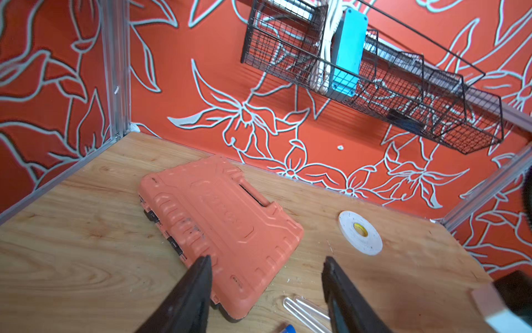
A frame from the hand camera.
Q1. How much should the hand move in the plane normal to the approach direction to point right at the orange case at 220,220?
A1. left: 8.2 centimetres; down: 13.6 centimetres

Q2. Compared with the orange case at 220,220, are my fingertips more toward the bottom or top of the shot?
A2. bottom

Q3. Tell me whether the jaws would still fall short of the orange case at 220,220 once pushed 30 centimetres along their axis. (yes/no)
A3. no

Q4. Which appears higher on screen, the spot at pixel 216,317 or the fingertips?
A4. the fingertips

